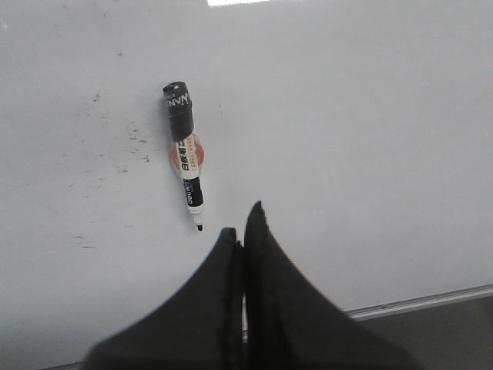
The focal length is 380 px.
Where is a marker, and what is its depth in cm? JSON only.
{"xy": [186, 158], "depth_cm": 31.6}
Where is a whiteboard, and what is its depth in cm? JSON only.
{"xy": [343, 115], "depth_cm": 35.1}
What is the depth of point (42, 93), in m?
0.303
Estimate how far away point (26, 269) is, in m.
0.363
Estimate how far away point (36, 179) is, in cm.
33.0
